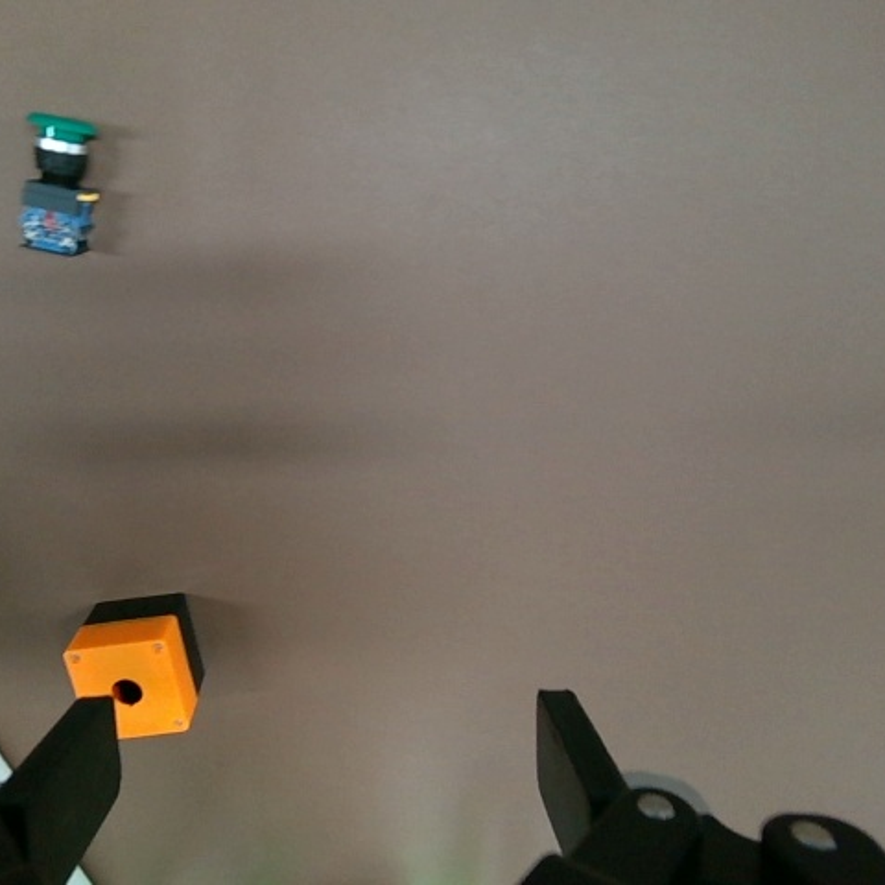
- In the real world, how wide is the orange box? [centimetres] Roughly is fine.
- 9 centimeters
